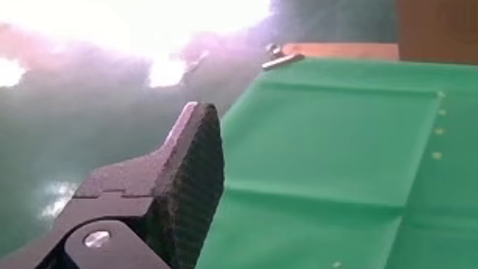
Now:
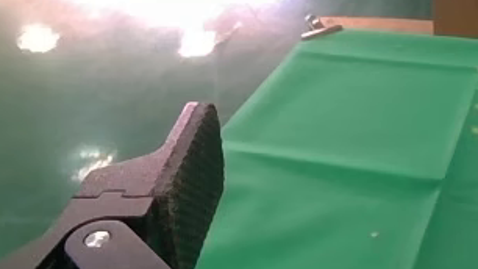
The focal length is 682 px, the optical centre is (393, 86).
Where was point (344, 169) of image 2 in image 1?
[307, 200]
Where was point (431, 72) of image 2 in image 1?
[393, 98]
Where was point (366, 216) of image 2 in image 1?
[329, 246]
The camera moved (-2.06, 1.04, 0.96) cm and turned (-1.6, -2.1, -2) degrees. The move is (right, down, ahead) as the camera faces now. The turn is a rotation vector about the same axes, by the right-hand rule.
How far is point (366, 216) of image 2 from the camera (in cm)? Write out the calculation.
Match in image 1: (329, 246)
Lens distortion: small
With the camera's turn undone = (329, 246) rotated by (1.6, 2.1, 2) degrees = (349, 224)
Disparity in x = 349 − 366 = -17 px
Pixels from centre = 349 − 393 = -44 px
Depth = (focal length × move right − pixels from centre × move ahead) / disparity = (682 × (-2.06) − (-44) × 0.96) / (-17) = (-1404.92 − (-42.24)) / (-17) = -1362.68 / (-17) = 80.2 cm
